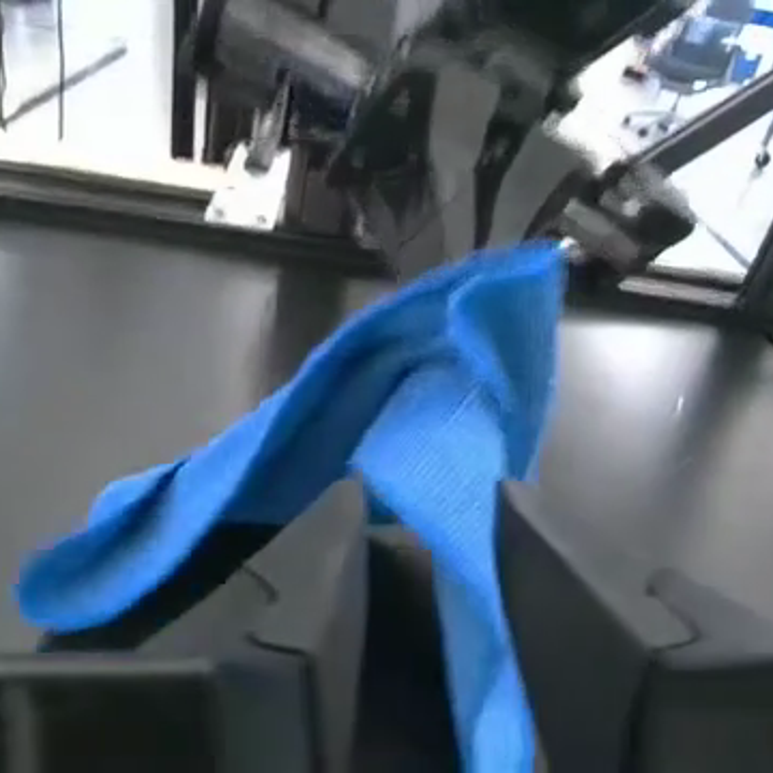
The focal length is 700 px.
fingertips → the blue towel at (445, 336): 64 millimeters.
